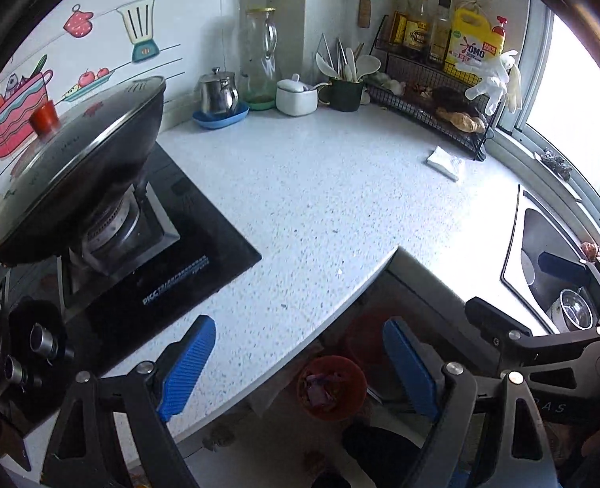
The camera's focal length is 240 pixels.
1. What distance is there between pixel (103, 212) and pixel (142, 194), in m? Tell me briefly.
Just about 0.129 m.
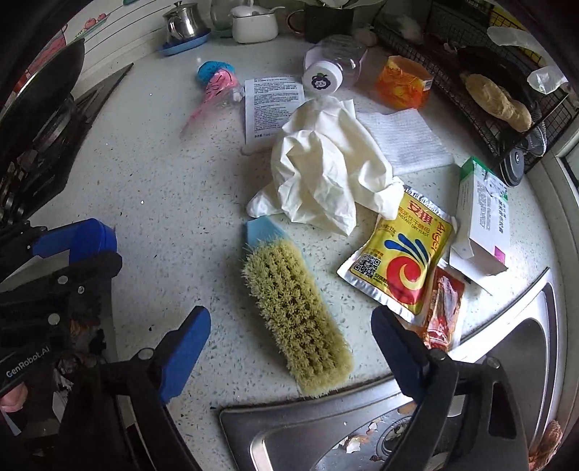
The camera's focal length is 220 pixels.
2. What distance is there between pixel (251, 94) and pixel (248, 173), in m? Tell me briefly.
Just about 0.104 m.
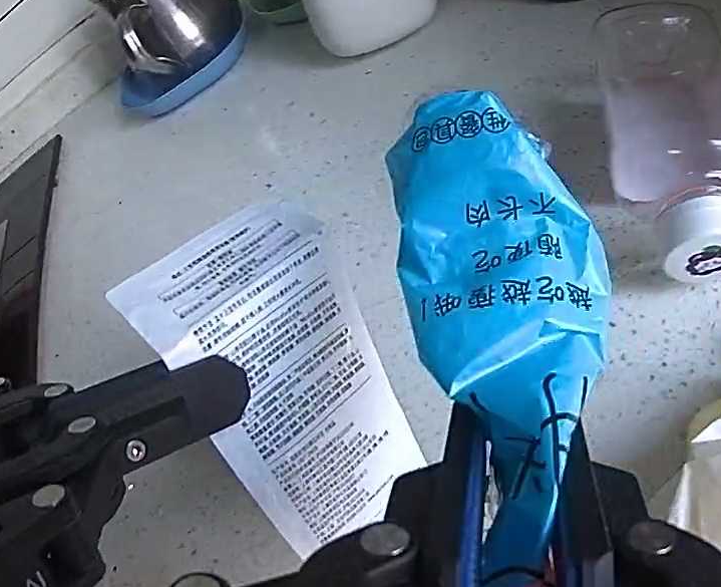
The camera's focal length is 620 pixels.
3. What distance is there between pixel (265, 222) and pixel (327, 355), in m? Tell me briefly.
Just about 0.045 m.
